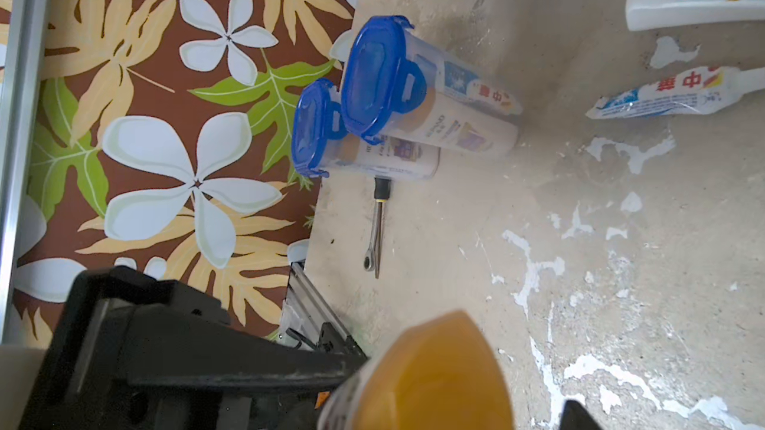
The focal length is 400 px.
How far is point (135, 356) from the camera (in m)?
0.114
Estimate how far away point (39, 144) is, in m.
0.549
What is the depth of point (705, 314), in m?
0.238
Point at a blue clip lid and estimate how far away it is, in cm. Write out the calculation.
Pixel: (376, 94)
Endpoints: (379, 16), (385, 124)
Size in pixels = √((385 - 379)² + (124 - 16)²) = 108 px
Real size ≈ 7.6 cm
Depth = focal length × real size / size in pixels = 400 × 7.6 / 108 = 28.1 cm
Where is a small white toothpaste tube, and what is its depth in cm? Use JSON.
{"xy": [703, 89], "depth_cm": 24.3}
